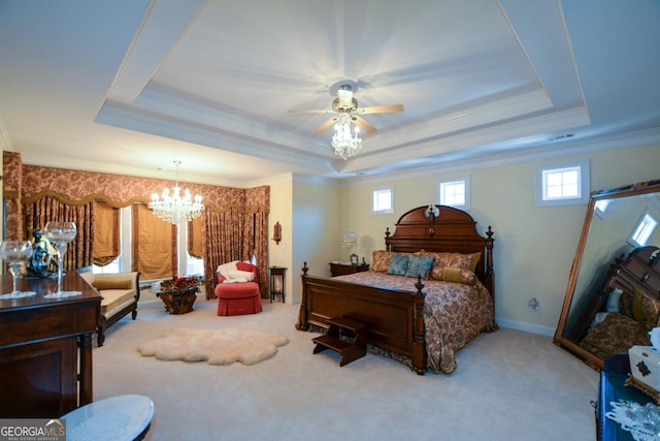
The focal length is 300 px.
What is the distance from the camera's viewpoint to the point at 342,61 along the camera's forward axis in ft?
8.76

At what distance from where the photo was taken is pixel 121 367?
10.4 feet

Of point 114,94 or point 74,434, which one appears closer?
point 74,434

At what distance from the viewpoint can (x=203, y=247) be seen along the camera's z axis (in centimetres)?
625

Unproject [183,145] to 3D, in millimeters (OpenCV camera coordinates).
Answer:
(-1973, -1010, 4004)

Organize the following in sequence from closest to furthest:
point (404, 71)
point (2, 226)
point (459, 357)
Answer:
1. point (404, 71)
2. point (459, 357)
3. point (2, 226)

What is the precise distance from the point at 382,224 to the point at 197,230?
388 centimetres

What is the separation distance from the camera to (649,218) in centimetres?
313

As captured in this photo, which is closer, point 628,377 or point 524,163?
point 628,377

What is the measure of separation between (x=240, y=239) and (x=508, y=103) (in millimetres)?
5614

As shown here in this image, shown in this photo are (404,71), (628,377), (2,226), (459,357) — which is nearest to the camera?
(628,377)

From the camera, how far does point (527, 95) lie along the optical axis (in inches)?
131

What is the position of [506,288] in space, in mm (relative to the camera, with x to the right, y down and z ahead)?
(2677, 1030, 4516)

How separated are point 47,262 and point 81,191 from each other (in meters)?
3.24

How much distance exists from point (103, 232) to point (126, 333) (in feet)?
6.68

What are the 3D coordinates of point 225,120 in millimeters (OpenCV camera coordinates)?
(-1356, -1296, 3865)

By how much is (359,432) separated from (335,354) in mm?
1345

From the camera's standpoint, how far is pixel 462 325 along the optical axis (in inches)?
141

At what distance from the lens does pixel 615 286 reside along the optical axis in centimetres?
338

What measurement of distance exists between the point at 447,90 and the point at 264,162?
2.98m

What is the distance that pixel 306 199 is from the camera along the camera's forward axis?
6.29 m

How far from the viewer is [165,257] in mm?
5898
